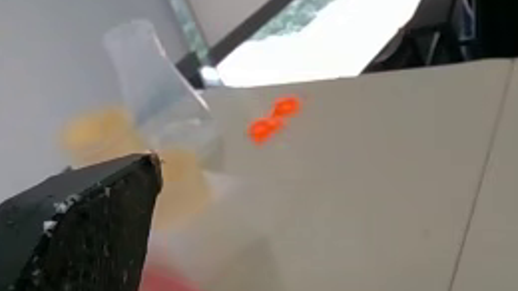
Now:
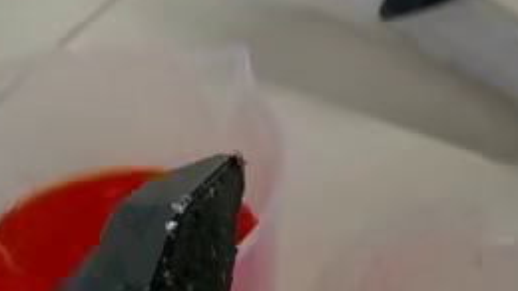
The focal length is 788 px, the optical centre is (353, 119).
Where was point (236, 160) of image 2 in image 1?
on the gripper
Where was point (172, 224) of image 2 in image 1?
on the gripper
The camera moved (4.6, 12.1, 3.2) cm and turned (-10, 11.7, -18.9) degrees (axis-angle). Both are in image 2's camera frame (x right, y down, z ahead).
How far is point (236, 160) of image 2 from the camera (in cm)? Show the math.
In image 1: it moves with the camera, so can't triangulate
Estimated depth ≈ 10.3 cm
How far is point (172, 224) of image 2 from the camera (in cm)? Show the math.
In image 1: it moves with the camera, so can't triangulate
Estimated depth ≈ 7.7 cm
